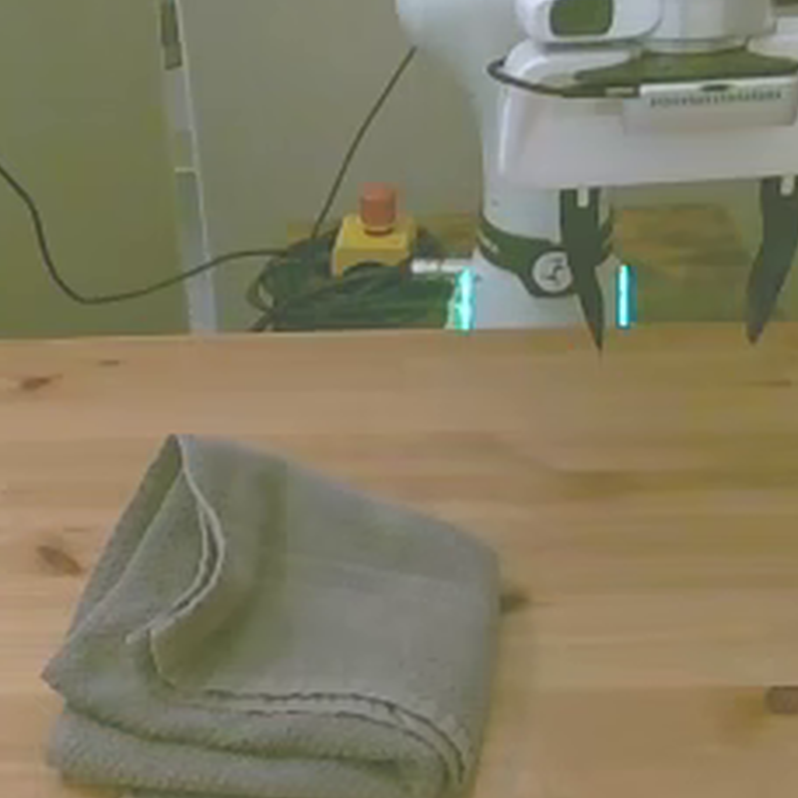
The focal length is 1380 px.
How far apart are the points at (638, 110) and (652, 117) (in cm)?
0.8
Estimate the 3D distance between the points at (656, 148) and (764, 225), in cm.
7.8
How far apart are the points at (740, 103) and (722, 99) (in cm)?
0.9
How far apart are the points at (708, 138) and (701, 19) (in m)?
0.071
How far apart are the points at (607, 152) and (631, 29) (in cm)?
6.8
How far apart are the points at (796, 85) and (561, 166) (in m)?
0.123
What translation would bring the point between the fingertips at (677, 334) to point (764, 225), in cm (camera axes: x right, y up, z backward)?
3.7, 5.5, 4.2
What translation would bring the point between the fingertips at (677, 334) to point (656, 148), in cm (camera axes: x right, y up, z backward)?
-2.7, 9.1, 6.7
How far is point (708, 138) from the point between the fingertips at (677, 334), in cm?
11.9
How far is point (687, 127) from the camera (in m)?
0.711
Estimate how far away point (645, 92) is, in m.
0.706
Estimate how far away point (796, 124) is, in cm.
70.9
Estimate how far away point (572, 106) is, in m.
0.710
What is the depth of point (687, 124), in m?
0.711
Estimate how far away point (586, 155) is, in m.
0.719
